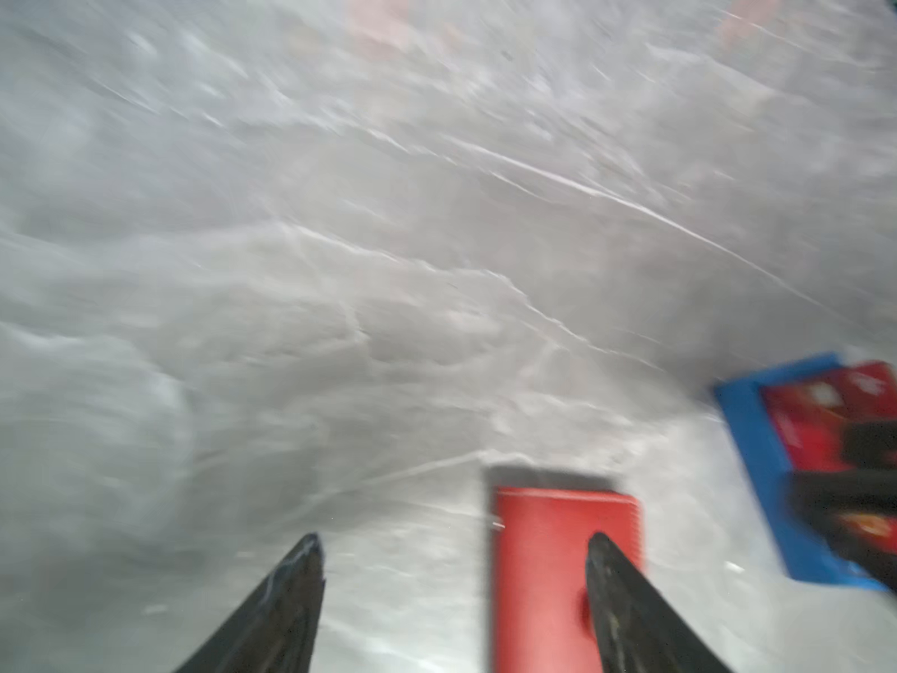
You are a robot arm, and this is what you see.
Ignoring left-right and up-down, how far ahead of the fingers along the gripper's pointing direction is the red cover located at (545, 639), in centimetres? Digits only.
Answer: 4
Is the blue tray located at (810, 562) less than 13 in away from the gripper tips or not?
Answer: yes
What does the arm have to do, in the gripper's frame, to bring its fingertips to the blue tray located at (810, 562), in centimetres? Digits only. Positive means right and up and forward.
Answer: (18, -10, 6)
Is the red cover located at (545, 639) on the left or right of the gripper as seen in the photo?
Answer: right
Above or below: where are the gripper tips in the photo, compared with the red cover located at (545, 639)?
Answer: above
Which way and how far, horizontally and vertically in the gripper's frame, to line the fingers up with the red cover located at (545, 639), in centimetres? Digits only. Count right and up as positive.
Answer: (4, -11)
